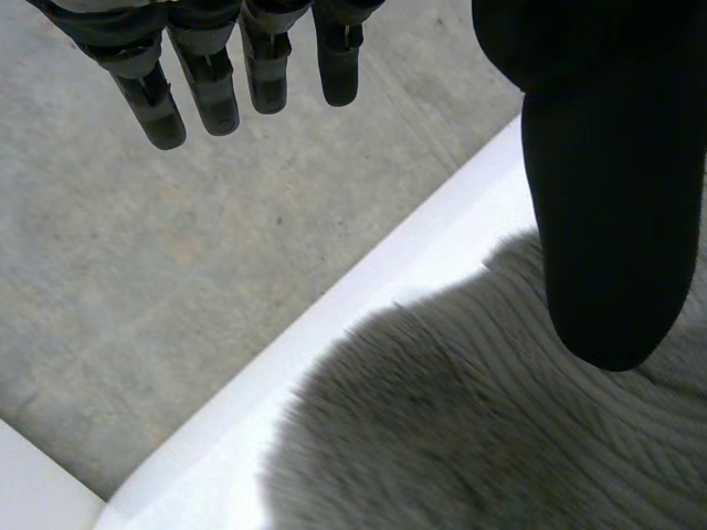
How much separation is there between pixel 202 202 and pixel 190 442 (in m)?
0.254

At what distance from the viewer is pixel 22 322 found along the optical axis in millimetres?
459

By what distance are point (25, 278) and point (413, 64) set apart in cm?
49.8

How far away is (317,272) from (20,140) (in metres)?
0.339

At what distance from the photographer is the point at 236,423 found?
37.5cm

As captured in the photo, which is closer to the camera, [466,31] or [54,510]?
[54,510]

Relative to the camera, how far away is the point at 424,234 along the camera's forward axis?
0.424 meters

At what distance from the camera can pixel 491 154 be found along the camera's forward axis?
49.3 centimetres

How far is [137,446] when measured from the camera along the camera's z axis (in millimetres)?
494

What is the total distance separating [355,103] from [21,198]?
37.5cm

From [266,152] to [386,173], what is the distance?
0.143 meters

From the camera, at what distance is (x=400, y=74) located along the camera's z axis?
1.710 feet

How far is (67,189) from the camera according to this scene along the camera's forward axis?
45.7 centimetres

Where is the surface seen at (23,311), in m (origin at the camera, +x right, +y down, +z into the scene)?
(-0.353, 0.046, 0.459)

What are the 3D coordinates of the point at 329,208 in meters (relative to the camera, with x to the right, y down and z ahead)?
(-0.029, -0.072, 0.517)

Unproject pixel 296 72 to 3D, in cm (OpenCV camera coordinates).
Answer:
(-6.6, -22.5, 49.5)

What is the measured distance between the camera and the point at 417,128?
531 mm

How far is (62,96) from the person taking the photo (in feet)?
1.467

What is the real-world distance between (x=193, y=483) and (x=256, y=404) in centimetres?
7.6
